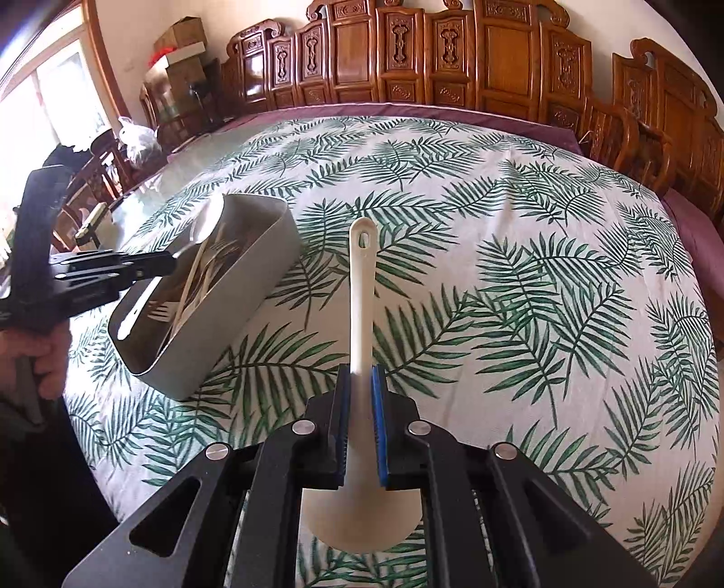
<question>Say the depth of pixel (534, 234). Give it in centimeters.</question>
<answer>approximately 24.9 centimeters</answer>
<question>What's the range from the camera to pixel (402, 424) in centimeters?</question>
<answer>approximately 8.5 centimeters</answer>
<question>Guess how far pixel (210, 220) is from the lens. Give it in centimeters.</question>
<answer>approximately 21.9 centimeters</answer>
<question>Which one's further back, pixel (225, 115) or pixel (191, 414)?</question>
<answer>pixel (225, 115)</answer>
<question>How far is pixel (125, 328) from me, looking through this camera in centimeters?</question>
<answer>approximately 19.6 centimeters</answer>
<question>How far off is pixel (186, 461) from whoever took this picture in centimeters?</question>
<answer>approximately 16.3 centimeters</answer>
